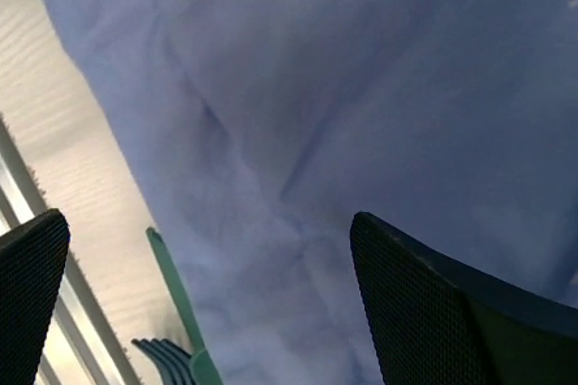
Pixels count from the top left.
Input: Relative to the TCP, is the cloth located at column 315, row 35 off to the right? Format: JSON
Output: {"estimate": true}
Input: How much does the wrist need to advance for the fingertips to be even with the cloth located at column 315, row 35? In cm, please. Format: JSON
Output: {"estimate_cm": 5.1}
